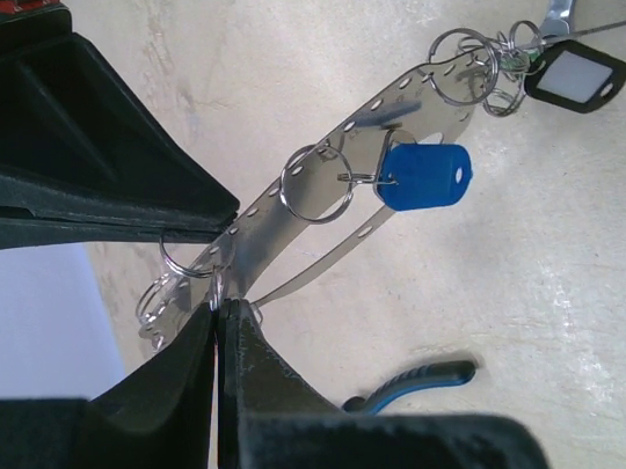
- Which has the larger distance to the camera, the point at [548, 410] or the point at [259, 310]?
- The point at [259, 310], by depth.
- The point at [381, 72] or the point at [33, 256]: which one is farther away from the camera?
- The point at [33, 256], it's more distant.
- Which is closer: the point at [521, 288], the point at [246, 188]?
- The point at [521, 288] is in front.
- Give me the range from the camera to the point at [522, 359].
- The point at [522, 359] sits about 0.284 metres away.
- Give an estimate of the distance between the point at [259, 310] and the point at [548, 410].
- The distance is about 0.224 metres.
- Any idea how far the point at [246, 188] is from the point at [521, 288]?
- Straight line: 0.221 metres.
